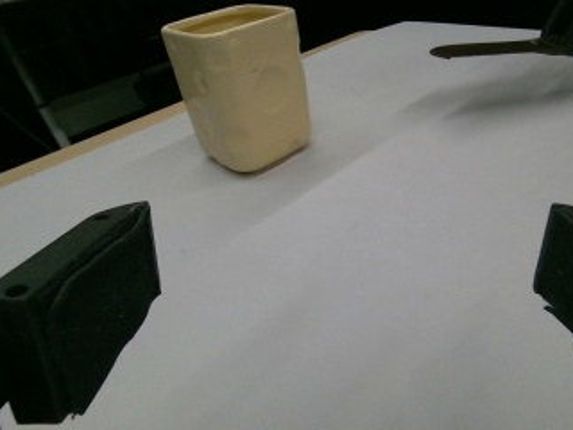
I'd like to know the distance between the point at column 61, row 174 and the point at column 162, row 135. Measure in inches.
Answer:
4.0 inches or so.
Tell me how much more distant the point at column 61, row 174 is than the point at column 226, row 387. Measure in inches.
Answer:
Depth difference is 8.2 inches.
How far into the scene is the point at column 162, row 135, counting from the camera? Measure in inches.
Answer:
Its depth is about 16.6 inches.
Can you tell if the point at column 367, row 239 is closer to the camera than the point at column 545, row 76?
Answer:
Yes.
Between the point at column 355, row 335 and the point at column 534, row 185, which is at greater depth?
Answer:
The point at column 534, row 185 sits farther back.
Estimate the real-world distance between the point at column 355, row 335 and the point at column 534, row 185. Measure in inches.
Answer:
Straight line: 6.7 inches.
